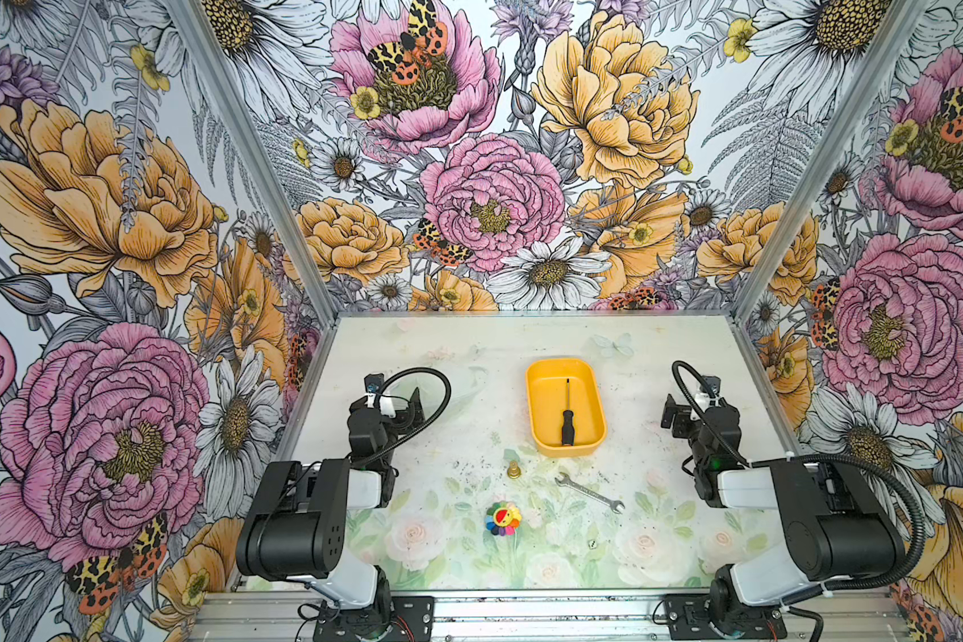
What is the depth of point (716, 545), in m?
0.841
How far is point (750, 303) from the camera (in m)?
1.219
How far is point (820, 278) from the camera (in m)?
0.960
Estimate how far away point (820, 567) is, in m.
0.453
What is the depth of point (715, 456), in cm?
73.7
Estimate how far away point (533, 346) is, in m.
1.164
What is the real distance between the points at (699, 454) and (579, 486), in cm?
25.9
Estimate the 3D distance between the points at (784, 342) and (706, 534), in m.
0.546
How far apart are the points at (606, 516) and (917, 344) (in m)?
0.623
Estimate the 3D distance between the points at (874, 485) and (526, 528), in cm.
66.7
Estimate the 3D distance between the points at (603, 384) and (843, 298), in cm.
53.4
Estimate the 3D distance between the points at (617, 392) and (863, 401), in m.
0.487
